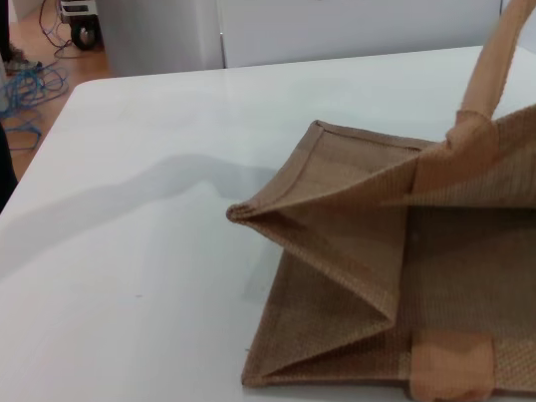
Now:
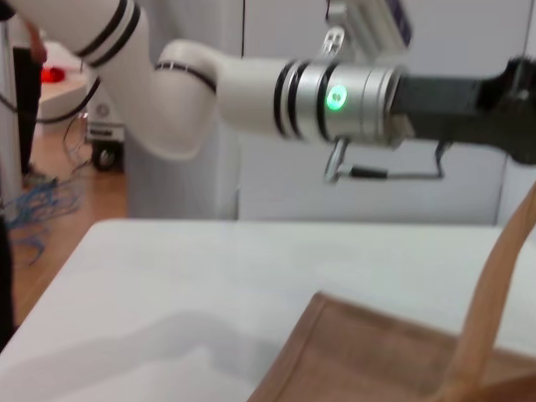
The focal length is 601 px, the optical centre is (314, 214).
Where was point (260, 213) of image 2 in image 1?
[248, 56]
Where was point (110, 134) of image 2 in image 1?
[85, 9]
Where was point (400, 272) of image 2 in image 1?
[397, 96]
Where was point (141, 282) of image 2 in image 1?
[134, 131]
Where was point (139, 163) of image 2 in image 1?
[115, 20]
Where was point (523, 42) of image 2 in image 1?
out of view
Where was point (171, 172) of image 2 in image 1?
[149, 24]
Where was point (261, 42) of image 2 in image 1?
out of view
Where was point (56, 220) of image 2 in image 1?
[47, 105]
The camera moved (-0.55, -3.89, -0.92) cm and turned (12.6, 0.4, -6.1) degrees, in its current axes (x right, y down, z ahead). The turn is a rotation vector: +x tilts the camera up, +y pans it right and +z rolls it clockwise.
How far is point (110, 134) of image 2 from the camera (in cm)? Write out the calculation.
In image 1: (85, 9)
Lens distortion: small
Without the rotation = (85, 9) rotated by (-12.6, -0.4, 6.1) degrees = (107, 126)
Shift in y = 126 - 134 = -8 px, too small to triangulate
Estimated depth ≈ 421.7 cm
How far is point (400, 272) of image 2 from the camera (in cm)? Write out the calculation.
In image 1: (397, 96)
Lens distortion: small
Without the rotation = (397, 96) rotated by (-12.6, -0.4, 6.1) degrees = (396, 239)
Shift in y = 239 - 272 = -33 px
Pixels from centre = 239 - 214 = 25 px
Depth = (focal length * move down - pixels from centre * move ahead) / shift = (601 * (-3.89) - 25 * (-0.92)) / (-33) = (-2337.89 - (-23)) / (-33) = -2314.89 / (-33) = 70.1 cm
